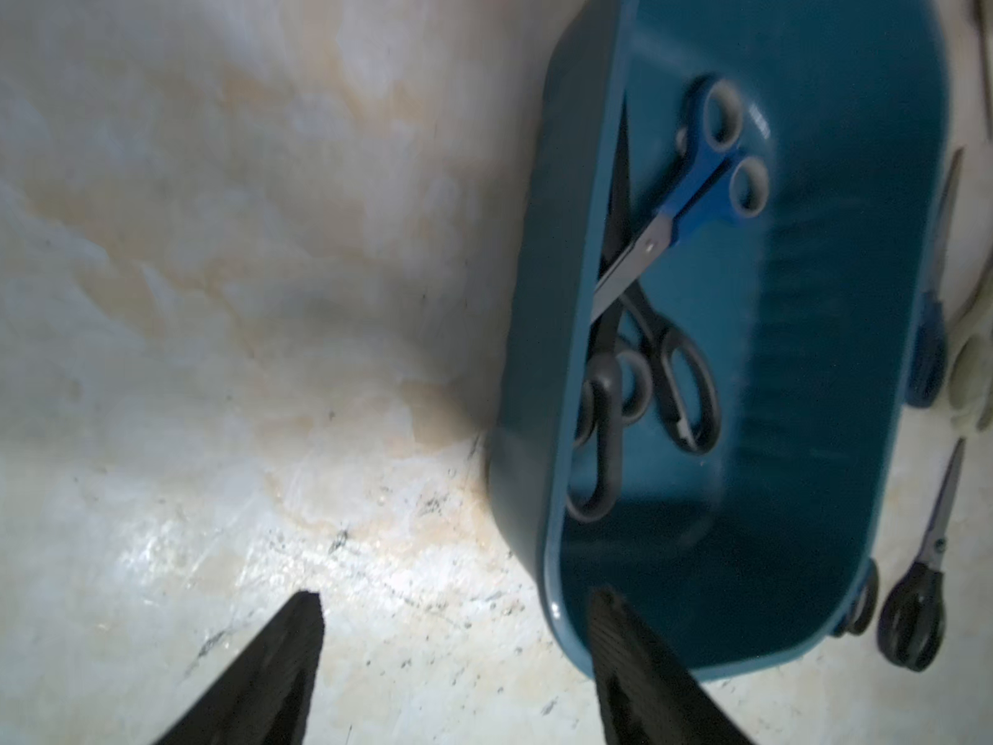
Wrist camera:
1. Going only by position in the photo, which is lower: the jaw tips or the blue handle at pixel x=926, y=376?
the jaw tips
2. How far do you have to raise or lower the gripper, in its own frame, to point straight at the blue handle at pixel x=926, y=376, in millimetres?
down by 40 millimetres
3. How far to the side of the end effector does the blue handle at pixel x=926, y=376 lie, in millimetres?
right by 315 millimetres
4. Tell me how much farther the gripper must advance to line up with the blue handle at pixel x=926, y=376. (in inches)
7.4 inches
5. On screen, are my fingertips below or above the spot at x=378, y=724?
above
